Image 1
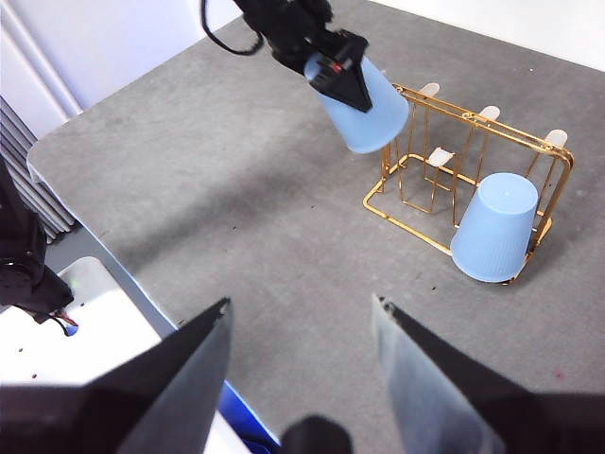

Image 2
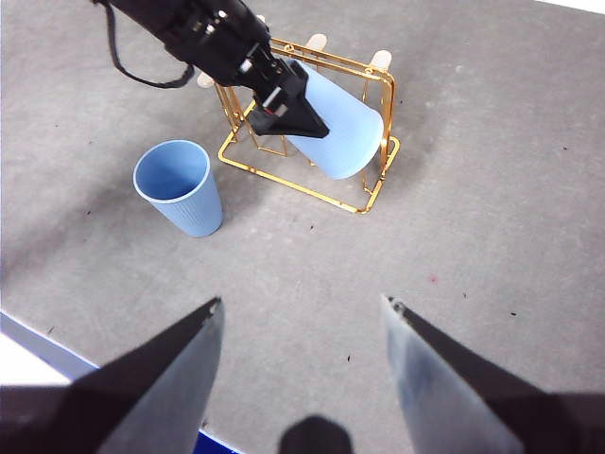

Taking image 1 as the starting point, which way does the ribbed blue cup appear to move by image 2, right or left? left
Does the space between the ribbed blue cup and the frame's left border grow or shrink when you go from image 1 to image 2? shrink
